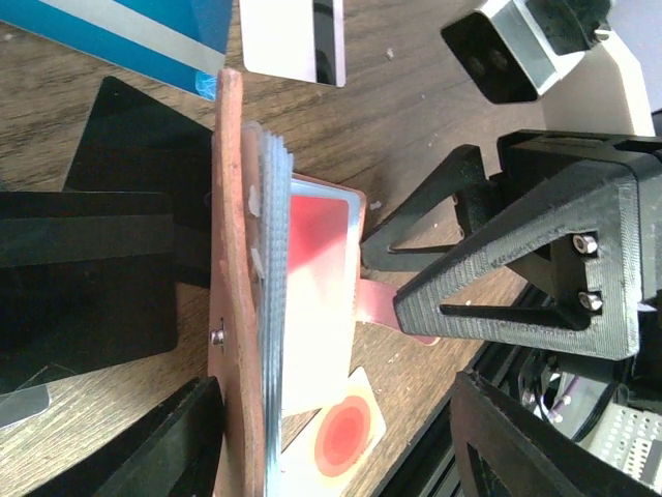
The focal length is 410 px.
Q1. Gripper-to-black card at pixel 88,299 alignment offset, please. (in mm)
A1. 74 left; 8 up

Q2. how far should the hand go to the side and up or down to be in front of the blue card at pixel 169,40
(in mm)
A2. 54 left; 79 up

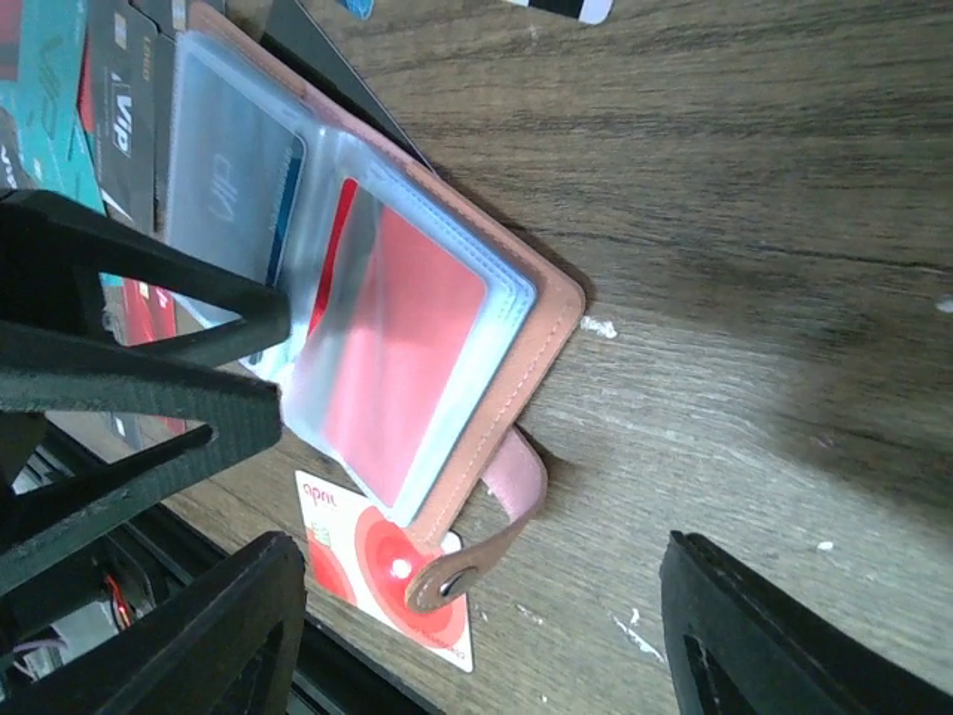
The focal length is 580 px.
Q3. Gripper-to-black Vip card at pixel 124,36 alignment offset, please. (in mm)
A3. 138 left; 90 up

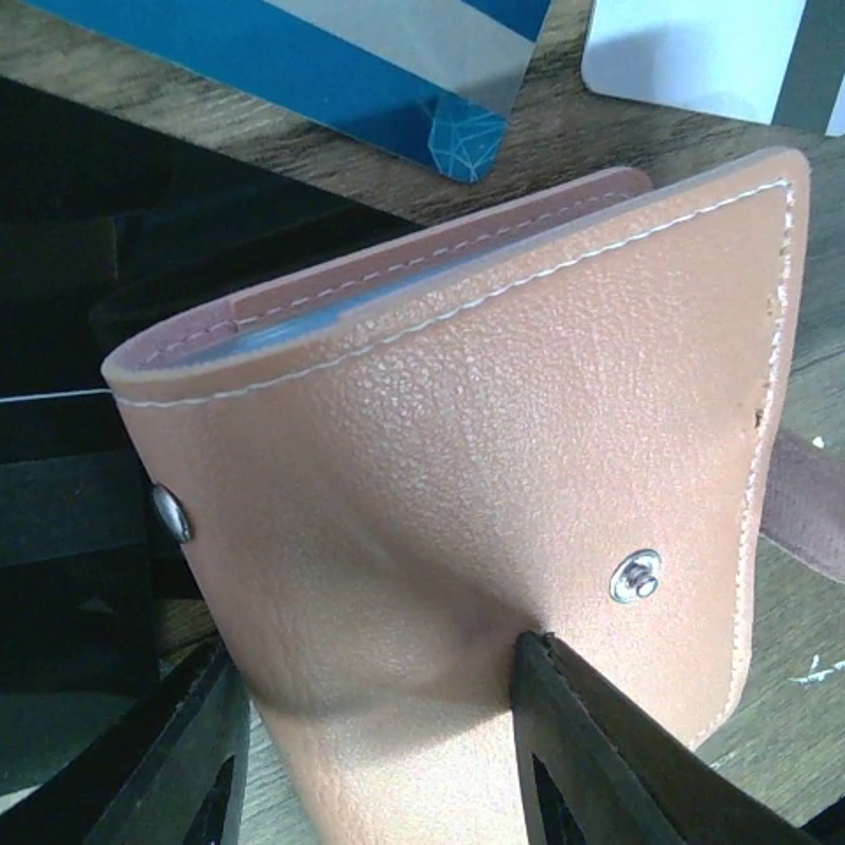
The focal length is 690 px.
Q4. Gripper-to-blue card at pixel 412,78 alignment offset, please. (in mm)
A4. 3 right; 75 up

